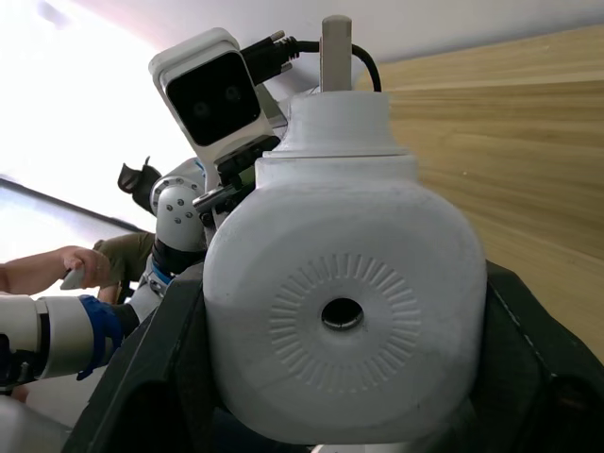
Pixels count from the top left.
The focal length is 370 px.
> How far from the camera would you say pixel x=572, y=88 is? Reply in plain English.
32.0 centimeters from the camera.
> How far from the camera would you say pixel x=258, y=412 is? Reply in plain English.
7.5 centimeters from the camera.
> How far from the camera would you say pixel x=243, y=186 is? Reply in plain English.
18.3 centimeters from the camera.
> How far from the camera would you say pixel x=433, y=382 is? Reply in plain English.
7.3 centimeters from the camera.
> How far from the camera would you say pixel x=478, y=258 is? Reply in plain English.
7.1 centimeters from the camera.
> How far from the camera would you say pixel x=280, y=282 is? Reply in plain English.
7.1 centimeters from the camera.
